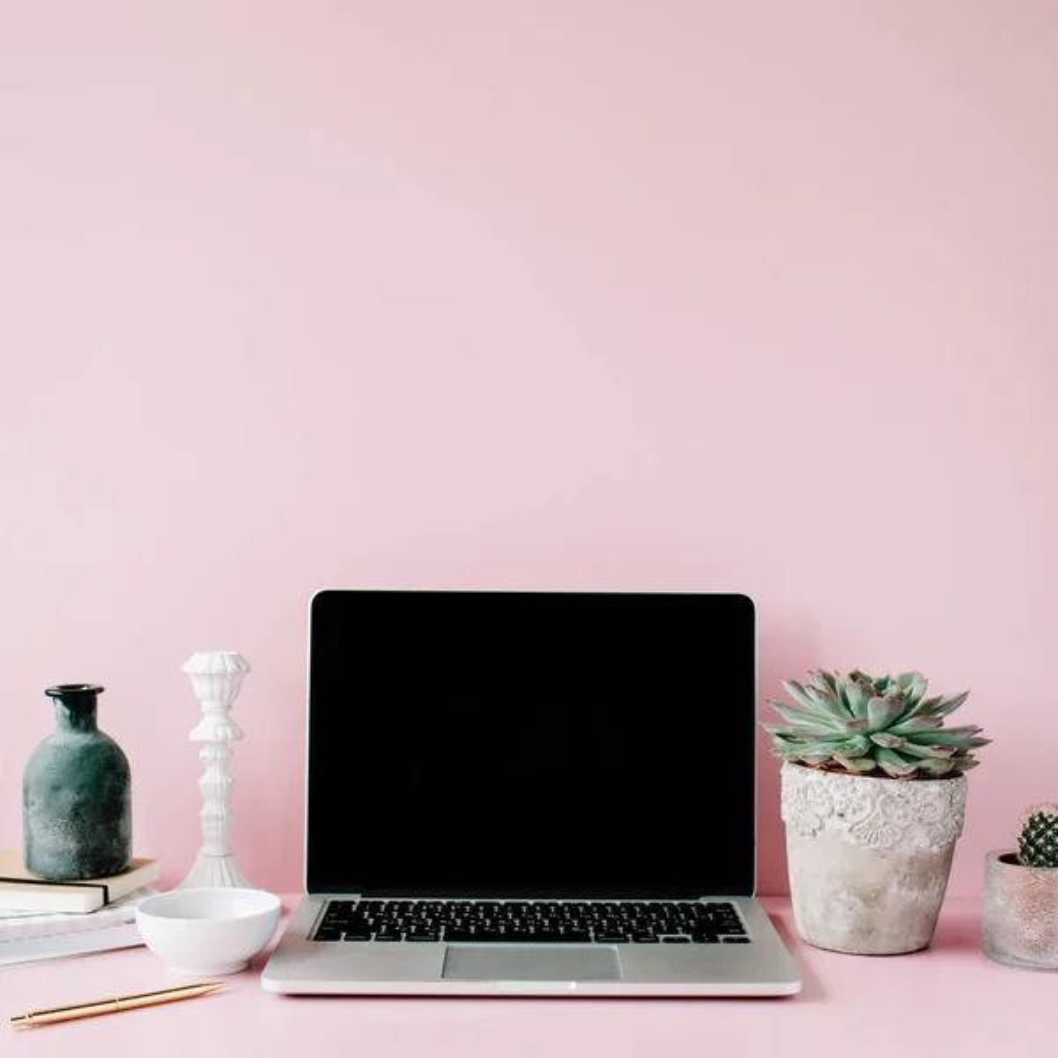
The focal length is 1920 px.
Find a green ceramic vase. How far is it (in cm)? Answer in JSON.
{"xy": [76, 794], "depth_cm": 127.5}
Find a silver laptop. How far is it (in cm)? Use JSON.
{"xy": [531, 797], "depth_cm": 133.4}
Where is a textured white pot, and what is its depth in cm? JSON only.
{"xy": [870, 857], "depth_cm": 122.7}
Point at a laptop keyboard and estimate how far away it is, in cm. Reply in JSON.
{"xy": [528, 921], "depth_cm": 126.1}
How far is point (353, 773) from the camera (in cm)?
133.5
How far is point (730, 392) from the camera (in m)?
1.409
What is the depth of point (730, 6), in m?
1.411
